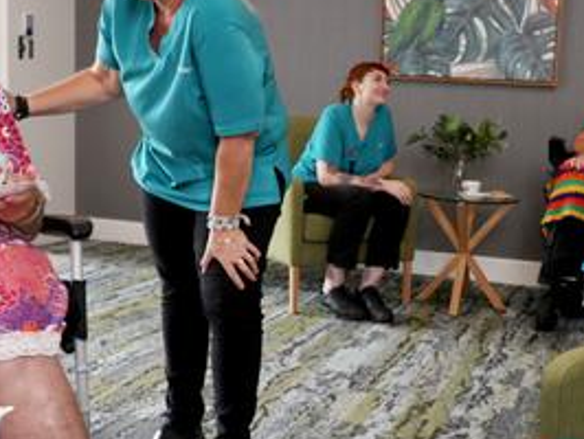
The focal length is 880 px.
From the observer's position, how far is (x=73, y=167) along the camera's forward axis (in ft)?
19.1

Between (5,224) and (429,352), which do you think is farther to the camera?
(429,352)

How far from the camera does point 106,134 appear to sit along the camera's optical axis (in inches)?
225

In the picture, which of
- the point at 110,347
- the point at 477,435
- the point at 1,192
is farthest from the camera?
the point at 110,347

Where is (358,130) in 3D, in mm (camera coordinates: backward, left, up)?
(-4198, -325, 417)

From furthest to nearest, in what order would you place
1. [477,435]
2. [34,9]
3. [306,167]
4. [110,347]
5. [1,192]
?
1. [34,9]
2. [306,167]
3. [110,347]
4. [477,435]
5. [1,192]

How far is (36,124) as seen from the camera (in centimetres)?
539

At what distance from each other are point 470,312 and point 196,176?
2355 millimetres

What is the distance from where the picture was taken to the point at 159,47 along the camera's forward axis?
6.82 ft

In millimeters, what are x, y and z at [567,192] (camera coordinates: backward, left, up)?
(-3789, -1225, 127)

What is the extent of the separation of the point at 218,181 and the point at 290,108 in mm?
3405

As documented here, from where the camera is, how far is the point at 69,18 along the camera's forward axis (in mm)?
5659

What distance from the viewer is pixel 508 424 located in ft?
8.62

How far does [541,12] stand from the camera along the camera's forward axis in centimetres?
461

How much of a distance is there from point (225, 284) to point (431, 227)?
10.2 feet

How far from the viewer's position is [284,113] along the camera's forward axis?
2199 millimetres

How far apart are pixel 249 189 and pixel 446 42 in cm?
306

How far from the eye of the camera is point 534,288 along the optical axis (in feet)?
15.4

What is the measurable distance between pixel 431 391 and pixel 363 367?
346 millimetres

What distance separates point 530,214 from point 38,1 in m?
3.03

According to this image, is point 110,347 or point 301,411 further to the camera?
point 110,347

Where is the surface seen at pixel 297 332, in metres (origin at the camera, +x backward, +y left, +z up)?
(-3.70, -0.03, -0.48)
